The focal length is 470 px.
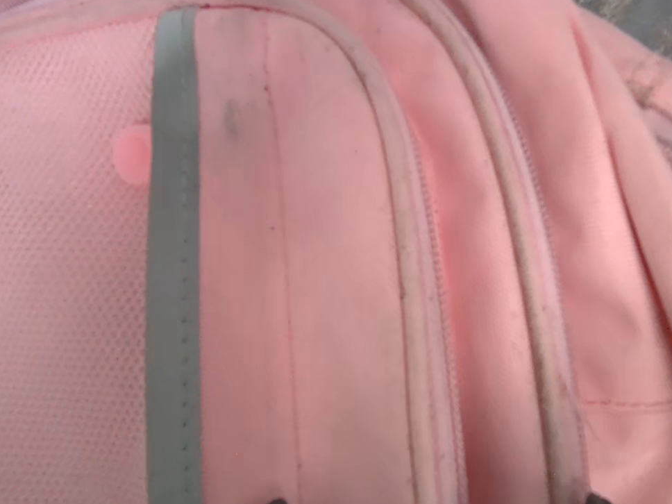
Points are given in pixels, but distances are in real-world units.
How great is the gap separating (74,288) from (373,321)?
3.06 inches

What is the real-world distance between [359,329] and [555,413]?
1.67 inches

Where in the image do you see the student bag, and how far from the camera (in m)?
[326, 263], 0.104 m

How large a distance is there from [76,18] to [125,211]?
0.062 m

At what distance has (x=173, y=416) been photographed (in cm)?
11.6

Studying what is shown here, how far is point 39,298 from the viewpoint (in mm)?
134

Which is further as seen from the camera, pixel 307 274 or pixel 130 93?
pixel 130 93

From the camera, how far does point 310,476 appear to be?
0.100m

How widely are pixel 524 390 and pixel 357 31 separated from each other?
3.49 inches

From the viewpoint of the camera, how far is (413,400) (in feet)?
0.294

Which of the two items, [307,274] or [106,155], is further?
[106,155]

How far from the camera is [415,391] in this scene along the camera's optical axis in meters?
0.090

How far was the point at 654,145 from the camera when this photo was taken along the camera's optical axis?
9.1cm

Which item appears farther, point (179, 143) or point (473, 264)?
point (179, 143)

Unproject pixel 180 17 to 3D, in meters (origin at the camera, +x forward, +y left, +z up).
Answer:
(0.136, 0.039, 0.058)

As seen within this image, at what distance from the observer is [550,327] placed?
8.5 cm

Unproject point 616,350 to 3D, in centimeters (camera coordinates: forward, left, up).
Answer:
(9.2, -6.2, -2.1)

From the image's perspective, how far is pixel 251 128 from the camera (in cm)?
12.0
